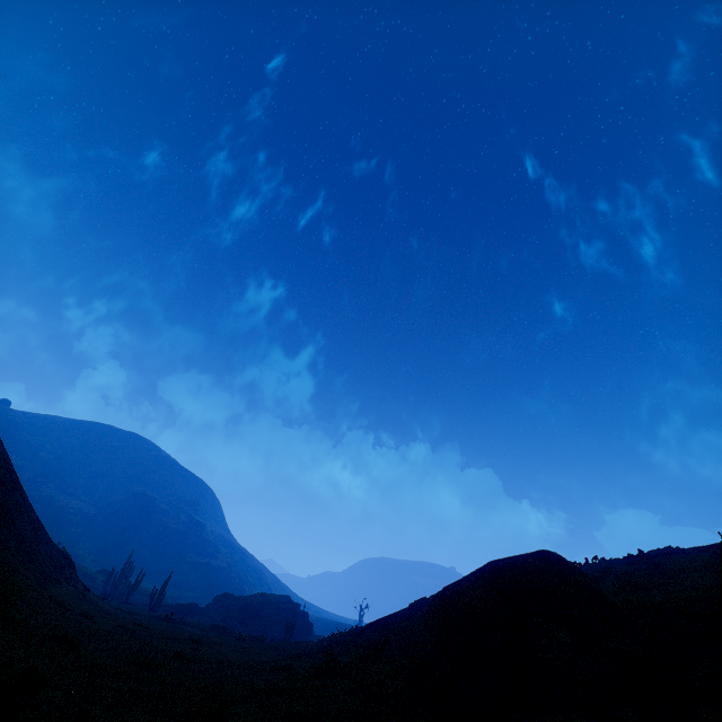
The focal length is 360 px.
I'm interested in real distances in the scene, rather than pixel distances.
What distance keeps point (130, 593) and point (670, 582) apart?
5131 centimetres

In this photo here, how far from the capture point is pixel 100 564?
68875mm

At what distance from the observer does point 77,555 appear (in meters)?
67.9

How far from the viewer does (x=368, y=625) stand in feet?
46.6

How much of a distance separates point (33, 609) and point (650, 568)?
17.8 metres

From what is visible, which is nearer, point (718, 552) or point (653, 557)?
point (718, 552)

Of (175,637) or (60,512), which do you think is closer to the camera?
(175,637)

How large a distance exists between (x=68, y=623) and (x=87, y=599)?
13.5 meters

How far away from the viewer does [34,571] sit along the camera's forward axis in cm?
1409

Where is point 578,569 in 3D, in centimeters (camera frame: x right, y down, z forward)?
(435, 417, 723)

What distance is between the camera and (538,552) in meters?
7.65

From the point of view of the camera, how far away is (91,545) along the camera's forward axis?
7338cm

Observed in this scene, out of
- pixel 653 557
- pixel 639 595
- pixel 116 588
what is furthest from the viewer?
pixel 116 588

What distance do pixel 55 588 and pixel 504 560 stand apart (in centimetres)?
1835

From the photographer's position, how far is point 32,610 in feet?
24.3

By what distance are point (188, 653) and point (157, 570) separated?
8080cm

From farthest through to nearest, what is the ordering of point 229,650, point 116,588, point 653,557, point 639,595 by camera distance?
point 116,588 > point 229,650 > point 653,557 > point 639,595

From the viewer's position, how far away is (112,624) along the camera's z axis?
13.8m

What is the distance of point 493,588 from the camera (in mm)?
6988

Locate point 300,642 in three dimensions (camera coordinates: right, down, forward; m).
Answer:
(-3.66, 17.08, 21.91)

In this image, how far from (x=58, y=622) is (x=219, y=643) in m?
11.7

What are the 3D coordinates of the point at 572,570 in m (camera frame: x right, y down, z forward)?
(4.20, 4.16, 7.17)

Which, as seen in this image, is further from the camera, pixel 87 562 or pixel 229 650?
pixel 87 562
